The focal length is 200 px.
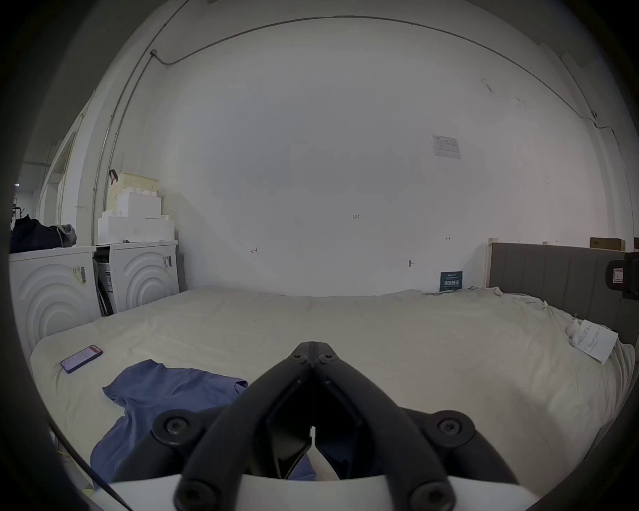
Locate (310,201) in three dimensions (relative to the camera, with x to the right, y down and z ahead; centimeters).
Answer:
(-5.5, -33.2, 119.6)

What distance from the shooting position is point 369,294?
1195 millimetres

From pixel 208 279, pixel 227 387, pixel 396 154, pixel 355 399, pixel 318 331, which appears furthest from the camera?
pixel 208 279

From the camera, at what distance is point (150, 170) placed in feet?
4.307

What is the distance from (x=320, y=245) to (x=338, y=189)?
360 millimetres

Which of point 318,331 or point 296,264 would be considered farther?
point 296,264

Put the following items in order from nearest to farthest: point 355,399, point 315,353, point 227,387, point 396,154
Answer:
point 355,399 → point 315,353 → point 227,387 → point 396,154

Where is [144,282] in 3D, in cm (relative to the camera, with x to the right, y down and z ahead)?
(-104.7, 15.7, 87.9)

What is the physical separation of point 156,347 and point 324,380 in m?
0.661

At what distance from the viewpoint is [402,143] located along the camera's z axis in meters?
1.106

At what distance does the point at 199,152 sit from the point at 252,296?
47.29 inches

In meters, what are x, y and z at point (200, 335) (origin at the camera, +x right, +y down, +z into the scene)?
(-0.403, 0.272, 0.563)

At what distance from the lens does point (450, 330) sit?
1.868ft

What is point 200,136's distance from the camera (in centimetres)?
123.7

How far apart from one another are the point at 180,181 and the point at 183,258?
630 millimetres

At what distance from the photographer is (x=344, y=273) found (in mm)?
1203

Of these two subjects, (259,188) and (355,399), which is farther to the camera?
(259,188)

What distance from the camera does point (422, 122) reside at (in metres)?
1.072

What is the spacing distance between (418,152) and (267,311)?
1.309 m

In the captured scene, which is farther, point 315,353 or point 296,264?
point 296,264

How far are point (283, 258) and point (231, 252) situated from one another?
1.221 feet

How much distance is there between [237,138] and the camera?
1.209 metres

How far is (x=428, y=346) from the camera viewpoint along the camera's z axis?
1.644 feet
